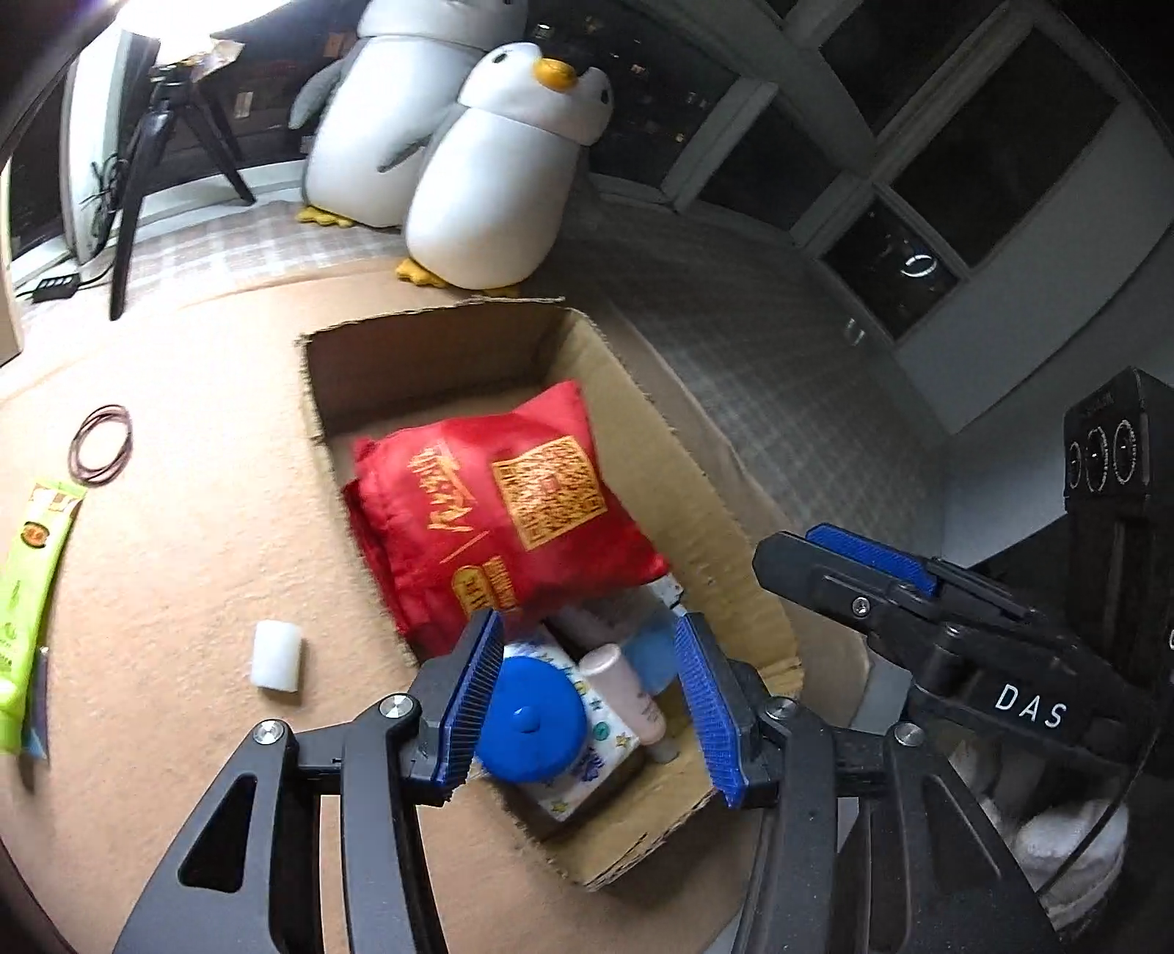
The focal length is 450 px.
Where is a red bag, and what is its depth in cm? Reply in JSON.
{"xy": [495, 511], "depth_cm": 16.8}
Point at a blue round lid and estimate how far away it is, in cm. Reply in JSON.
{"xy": [536, 720], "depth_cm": 15.4}
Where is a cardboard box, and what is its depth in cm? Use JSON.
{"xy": [376, 376], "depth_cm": 22.0}
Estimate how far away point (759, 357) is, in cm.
52.5
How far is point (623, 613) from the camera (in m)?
0.206
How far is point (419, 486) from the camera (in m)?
0.172
